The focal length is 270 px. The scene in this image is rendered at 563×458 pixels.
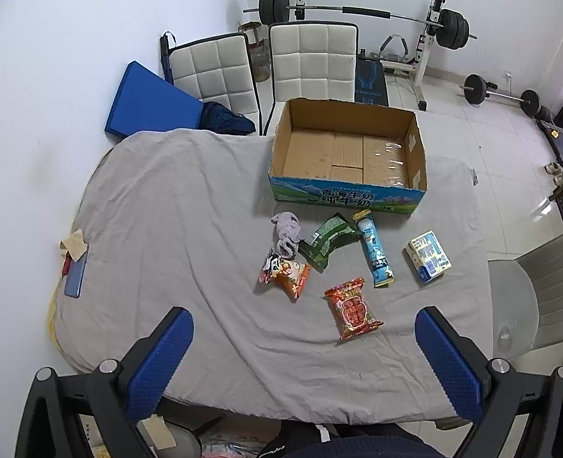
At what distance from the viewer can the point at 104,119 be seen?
0.77 meters

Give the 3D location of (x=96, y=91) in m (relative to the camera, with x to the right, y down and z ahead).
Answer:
(-0.666, -0.477, 0.697)

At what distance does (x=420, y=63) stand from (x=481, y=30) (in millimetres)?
767

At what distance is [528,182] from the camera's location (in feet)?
4.79

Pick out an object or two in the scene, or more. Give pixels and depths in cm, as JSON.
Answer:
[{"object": "brown box", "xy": [348, 154], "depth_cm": 71.9}, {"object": "light-blue tube", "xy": [375, 254], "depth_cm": 57.4}, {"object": "green bag", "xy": [327, 238], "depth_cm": 58.2}, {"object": "red snack bag", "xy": [351, 313], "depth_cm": 51.6}, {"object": "lilac-grey cloth", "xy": [286, 232], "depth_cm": 59.3}, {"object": "orange bag", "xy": [288, 275], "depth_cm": 55.5}]

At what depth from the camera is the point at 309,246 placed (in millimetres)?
598

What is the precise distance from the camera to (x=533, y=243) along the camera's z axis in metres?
1.25

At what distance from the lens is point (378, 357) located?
0.48 meters

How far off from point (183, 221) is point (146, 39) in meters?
0.91

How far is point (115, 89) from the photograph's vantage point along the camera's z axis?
2.594ft

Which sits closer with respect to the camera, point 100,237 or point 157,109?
point 100,237

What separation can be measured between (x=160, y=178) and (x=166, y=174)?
0.02 m

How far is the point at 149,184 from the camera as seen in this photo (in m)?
0.72

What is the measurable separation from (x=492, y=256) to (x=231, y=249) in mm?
1535

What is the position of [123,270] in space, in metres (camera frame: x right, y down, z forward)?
(-0.408, 0.106, 0.604)

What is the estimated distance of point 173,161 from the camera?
2.455 feet

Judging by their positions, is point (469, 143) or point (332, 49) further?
point (469, 143)
